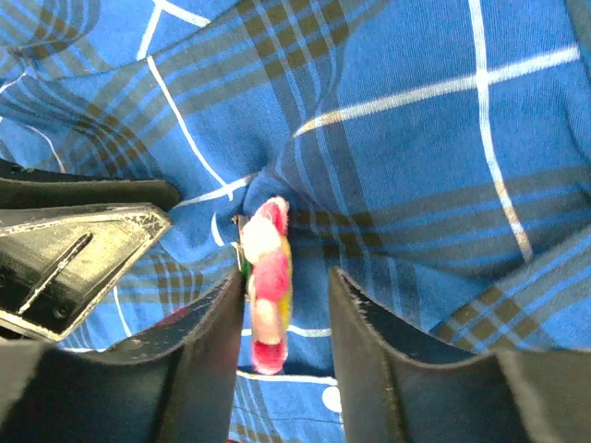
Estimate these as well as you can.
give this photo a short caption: gripper over a small colorful item on plaid cloth
How far is the spot at (103, 39) from me, looking through this camera, in cm? Round it. Format: JSON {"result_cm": 17}
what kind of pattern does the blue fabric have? plaid, with white and dark stripes
What depth does the camera see the point at (266, 276) at, in cm? Round it. Format: JSON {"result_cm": 13}
is the spot at (445, 231) further away than 7 cm from cam
Format: JSON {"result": true}
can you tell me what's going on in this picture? a small fuzzy pink, white and yellow item sits on rumpled blue plaid fabric, with dark gripper fingers near the bottom and a dark and metallic object on the left.
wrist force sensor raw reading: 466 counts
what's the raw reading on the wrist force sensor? 466 counts
